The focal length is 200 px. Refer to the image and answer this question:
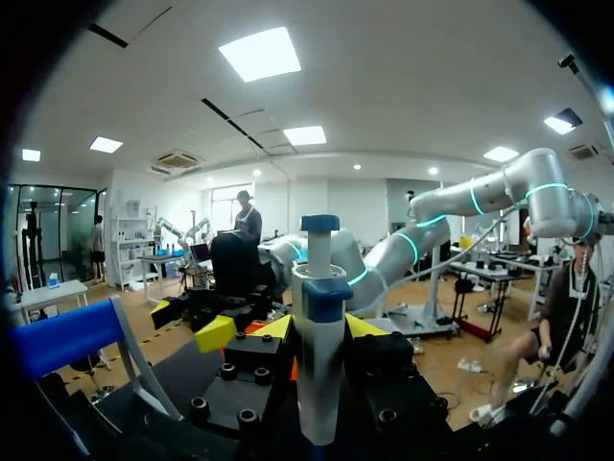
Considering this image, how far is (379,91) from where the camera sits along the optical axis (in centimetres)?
175.5

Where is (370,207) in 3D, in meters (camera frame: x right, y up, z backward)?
(1.404, 0.847, -5.140)

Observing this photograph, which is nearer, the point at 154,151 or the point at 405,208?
the point at 154,151

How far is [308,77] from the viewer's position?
156.6 centimetres

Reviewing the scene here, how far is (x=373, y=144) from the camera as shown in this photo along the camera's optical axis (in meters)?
3.290

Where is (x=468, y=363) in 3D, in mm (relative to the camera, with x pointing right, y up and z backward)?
(1302, -1056, -1138)

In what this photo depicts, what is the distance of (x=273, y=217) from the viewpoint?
5.457 meters

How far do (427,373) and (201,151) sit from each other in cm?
447.1

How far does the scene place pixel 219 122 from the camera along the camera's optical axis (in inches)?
87.84

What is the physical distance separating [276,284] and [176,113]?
109.46 inches

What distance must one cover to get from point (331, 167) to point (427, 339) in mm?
3879

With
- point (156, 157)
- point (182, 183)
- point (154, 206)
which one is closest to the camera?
point (156, 157)

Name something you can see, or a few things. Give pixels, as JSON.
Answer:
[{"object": "pipette", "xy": [317, 336]}]

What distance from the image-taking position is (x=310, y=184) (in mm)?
5299

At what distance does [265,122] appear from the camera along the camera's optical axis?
2456 mm

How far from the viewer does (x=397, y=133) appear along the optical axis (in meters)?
2.756

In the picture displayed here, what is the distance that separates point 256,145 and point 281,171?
1386 mm

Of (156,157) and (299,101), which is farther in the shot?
(156,157)
